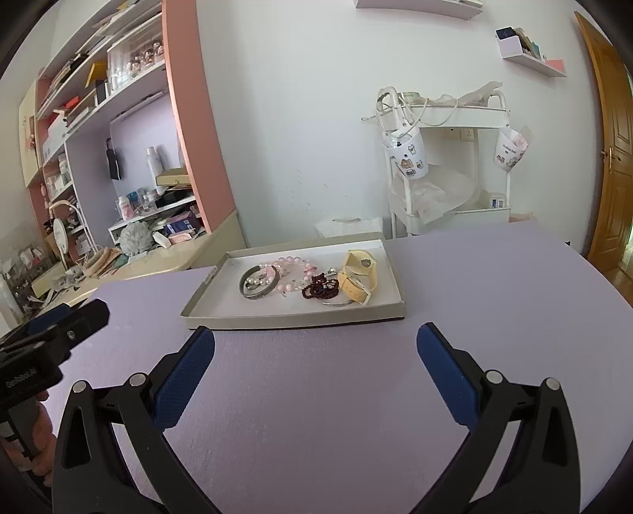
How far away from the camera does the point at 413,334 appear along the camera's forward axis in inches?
9.48

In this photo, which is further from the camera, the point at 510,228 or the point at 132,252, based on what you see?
the point at 132,252

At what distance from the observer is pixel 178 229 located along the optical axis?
680mm

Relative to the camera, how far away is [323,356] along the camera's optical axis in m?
0.242

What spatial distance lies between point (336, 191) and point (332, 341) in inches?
27.79

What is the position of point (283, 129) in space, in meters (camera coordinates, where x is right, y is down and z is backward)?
(-0.111, -0.449, -0.767)

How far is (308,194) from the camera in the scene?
885mm

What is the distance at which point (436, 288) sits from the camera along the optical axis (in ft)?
0.969

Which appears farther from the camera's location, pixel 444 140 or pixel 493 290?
pixel 444 140

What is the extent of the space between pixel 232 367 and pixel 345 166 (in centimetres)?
76.4

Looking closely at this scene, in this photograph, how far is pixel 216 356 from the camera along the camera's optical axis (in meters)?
0.259

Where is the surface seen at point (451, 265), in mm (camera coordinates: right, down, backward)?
(206, 13, -330)

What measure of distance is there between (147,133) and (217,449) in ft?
3.483

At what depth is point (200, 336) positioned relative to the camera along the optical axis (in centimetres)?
9.3

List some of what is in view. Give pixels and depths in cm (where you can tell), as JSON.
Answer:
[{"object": "matt yellow strap", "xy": [356, 286], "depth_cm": 29.2}, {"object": "table", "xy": [356, 414], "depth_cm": 17.7}, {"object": "tray", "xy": [297, 316], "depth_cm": 26.9}, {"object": "door", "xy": [615, 157]}, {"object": "dull metal bangle", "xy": [259, 283]}]

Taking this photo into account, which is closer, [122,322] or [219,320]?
[219,320]

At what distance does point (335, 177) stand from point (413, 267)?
59.2cm

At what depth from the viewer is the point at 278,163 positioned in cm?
82.8
